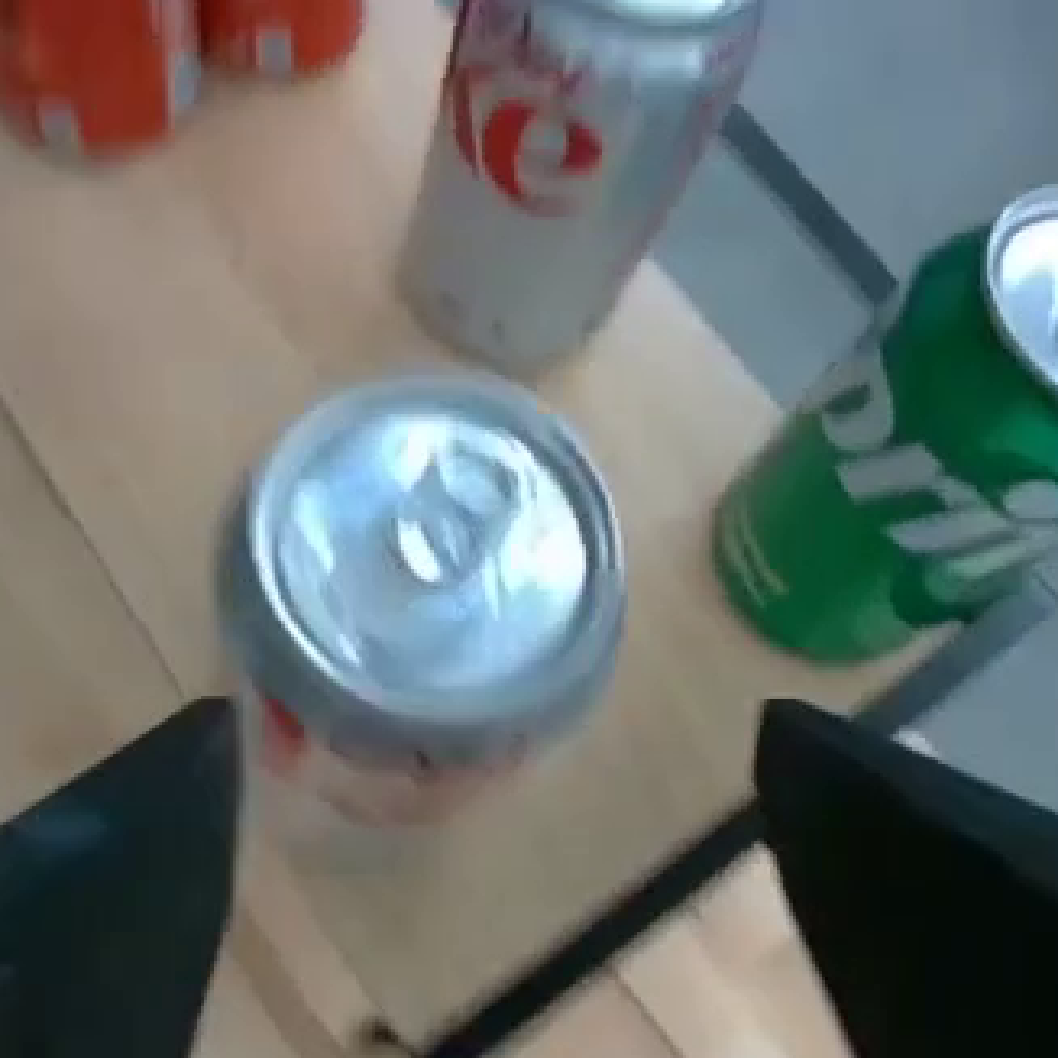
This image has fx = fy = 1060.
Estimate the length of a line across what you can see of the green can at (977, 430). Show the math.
Physical size ≈ 5.8 cm
Endpoints: (899, 300), (1051, 553)
Size in pixels = √((1051 − 899)² + (553 − 300)²) = 295 px
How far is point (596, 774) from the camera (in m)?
0.268
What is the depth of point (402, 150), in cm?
33.7
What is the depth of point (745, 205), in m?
1.708
